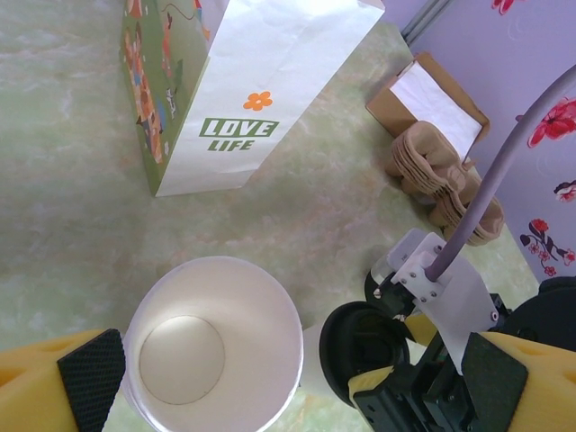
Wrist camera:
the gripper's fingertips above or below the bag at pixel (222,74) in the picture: below
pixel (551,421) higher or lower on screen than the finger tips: lower
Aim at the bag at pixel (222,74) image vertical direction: up
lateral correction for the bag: left
